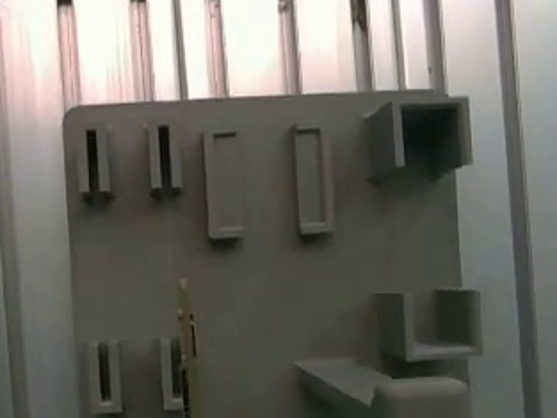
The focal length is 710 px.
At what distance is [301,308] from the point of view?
377 millimetres

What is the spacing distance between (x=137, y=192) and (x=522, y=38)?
8.97 inches

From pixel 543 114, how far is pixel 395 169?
0.114 meters

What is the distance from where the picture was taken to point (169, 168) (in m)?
0.357

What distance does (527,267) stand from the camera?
411mm

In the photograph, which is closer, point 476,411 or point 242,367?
point 242,367

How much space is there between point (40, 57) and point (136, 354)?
0.550ft

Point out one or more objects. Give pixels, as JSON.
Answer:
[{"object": "stick", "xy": [194, 404]}]

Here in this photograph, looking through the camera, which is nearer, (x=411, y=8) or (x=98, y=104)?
(x=98, y=104)

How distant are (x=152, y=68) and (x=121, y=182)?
6.6cm

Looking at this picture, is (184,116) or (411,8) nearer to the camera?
(184,116)

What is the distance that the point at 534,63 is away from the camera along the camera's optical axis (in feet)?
1.390

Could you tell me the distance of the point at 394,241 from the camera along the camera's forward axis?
391 mm

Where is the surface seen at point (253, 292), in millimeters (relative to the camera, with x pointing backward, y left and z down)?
(-373, 14, 44)

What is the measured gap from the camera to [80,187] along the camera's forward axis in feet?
1.121

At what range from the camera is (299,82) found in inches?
15.71

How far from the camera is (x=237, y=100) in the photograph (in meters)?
0.383

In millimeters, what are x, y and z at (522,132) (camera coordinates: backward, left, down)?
(-418, -131, -40)
